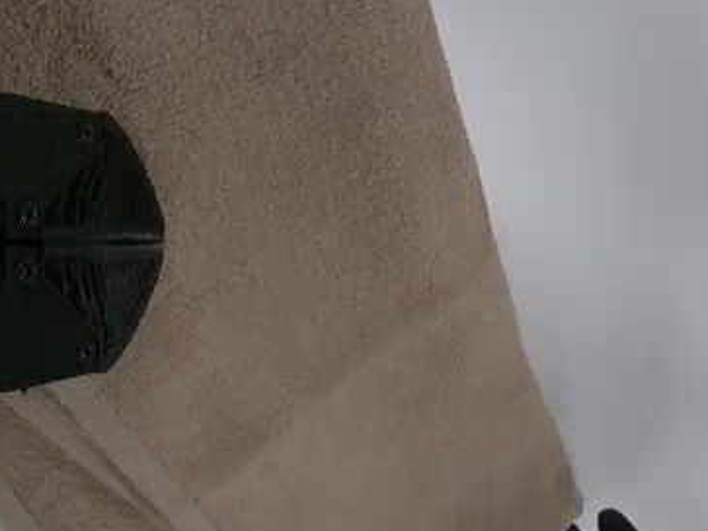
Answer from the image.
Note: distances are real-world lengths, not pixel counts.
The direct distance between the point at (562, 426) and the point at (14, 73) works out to 14 inches.
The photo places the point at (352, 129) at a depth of 11 inches.
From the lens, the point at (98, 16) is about 8 inches away.
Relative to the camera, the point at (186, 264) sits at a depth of 10 inches.
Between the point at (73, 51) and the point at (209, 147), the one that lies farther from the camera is the point at (209, 147).
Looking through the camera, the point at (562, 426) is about 18 inches away.
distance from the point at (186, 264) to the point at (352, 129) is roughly 3 inches
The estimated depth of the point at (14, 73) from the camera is 8 inches.
